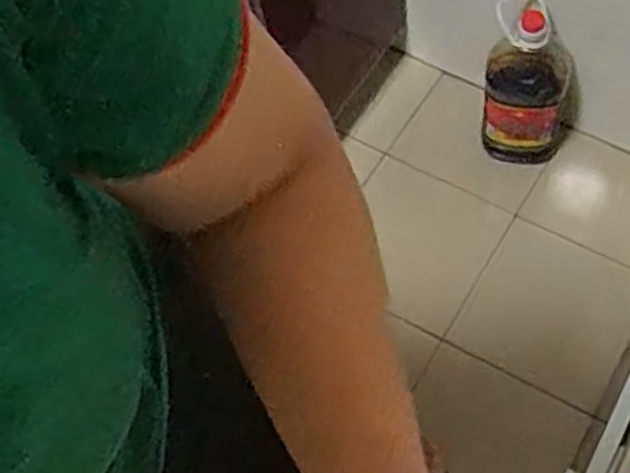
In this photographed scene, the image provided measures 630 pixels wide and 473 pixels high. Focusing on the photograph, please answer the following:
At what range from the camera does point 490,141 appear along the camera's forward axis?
153.5 cm

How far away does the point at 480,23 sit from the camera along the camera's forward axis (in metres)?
1.534

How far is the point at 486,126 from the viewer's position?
58.80 inches

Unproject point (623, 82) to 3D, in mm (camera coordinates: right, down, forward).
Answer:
(601, -299, 1419)

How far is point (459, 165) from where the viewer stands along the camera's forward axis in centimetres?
157.8

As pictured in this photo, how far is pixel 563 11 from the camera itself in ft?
4.517

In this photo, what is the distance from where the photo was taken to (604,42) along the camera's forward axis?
4.498ft

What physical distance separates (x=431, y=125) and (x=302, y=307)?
4.476 feet

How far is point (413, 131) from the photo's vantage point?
1.659 metres

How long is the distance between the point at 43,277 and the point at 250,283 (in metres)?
0.119

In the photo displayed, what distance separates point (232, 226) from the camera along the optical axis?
0.353 metres

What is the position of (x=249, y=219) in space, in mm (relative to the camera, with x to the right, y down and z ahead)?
(-25, -7, 348)

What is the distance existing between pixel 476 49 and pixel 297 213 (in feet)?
4.404

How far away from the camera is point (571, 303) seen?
4.570ft

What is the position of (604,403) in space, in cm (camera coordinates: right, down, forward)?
(50.5, 29.0, 126.6)
